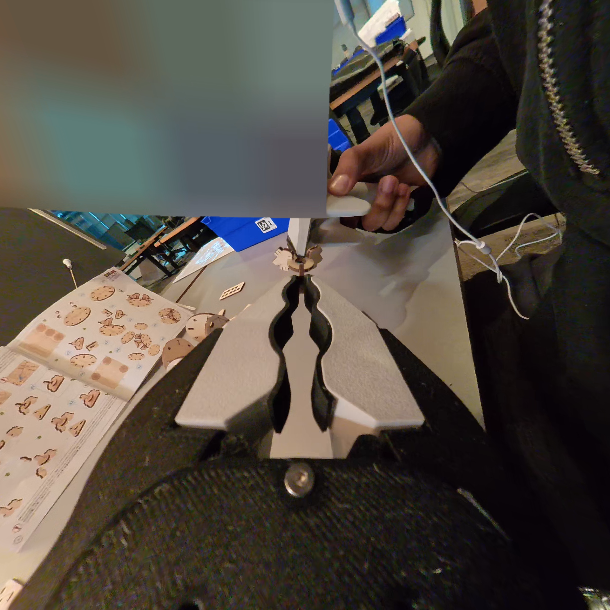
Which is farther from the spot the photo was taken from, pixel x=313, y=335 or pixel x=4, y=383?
Looks like pixel x=4, y=383.

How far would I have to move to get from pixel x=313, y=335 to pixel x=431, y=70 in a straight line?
Approximately 222.0 centimetres.

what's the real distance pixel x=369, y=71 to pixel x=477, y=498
roughly 170.6 centimetres

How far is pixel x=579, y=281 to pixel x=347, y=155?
It comes to 17.1 centimetres.

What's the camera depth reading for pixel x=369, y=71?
It's roughly 125.1 centimetres from the lens.

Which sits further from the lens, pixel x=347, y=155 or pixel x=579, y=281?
Pixel x=347, y=155 is the more distant one.

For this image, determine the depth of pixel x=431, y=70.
Its depth is about 159.0 centimetres.

